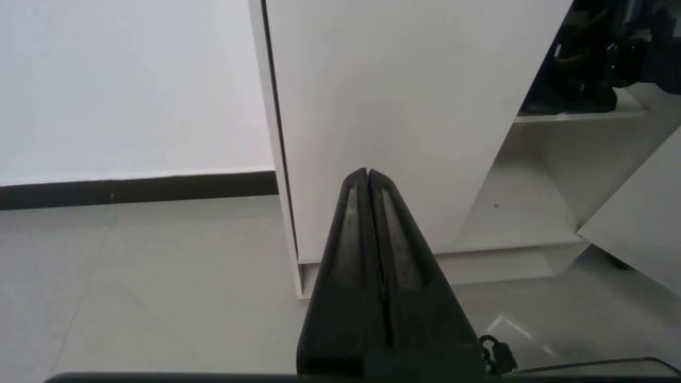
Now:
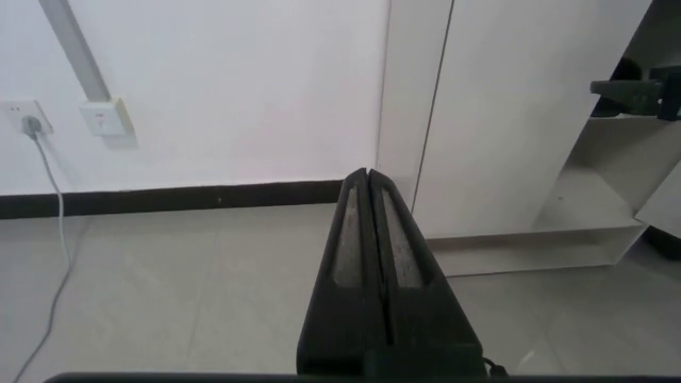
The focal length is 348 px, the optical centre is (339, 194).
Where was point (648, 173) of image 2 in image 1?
[597, 183]
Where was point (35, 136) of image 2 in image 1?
out of view
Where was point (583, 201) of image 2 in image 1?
[522, 210]
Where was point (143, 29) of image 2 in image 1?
out of view
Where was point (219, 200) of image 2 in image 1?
[111, 195]
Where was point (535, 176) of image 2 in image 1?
[440, 193]
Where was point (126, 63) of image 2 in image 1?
out of view
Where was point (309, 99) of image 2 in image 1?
[187, 81]
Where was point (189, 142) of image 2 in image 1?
[54, 131]
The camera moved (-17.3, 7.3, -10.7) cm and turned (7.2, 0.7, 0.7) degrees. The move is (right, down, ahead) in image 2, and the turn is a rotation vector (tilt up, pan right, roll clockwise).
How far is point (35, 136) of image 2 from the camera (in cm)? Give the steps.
Match in image 1: out of view, so can't triangulate
Depth ~ 60.0 cm
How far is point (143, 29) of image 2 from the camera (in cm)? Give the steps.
Match in image 1: out of view, so can't triangulate
Depth ~ 52.9 cm
